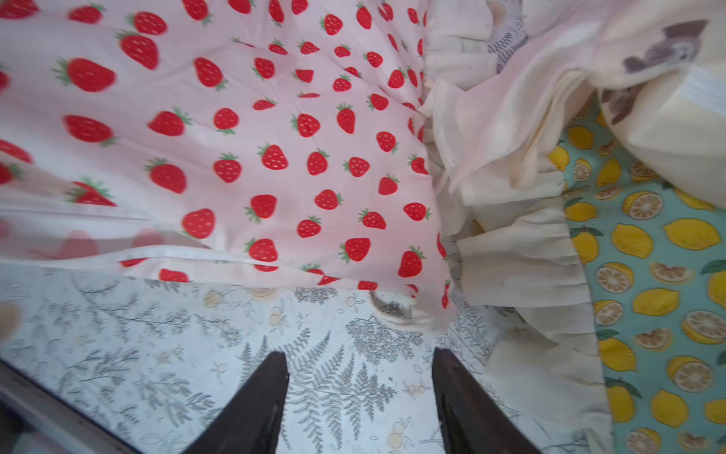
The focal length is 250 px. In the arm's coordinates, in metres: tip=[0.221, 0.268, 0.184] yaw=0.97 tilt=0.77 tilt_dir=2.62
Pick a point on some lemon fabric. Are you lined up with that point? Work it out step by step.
Lemon fabric: pixel (646, 233)
Where the gripper would land if lowered vertically: (373, 332)
Error right in the image ≈ 0.198 m
Error up in the image ≈ 0.069 m
Image right, in the arm's axes = (cos(yaw), sin(yaw)) = (cos(0.97), sin(0.97)) = (0.565, 0.825)
Image up, in the arm's axes = (-sin(yaw), cos(yaw)) = (-0.825, 0.565)
Move = error right · image right + error up · image up = 0.198 · (0.565, 0.825) + 0.069 · (-0.825, 0.565) = (0.055, 0.202) m
Goal = tip + move = (0.221, 0.268) + (0.055, 0.202) = (0.276, 0.470) m
Length of the move = √(0.055² + 0.202²) = 0.209 m
Lined up (within 0.02 m)? 0.209 ≥ 0.02, so no
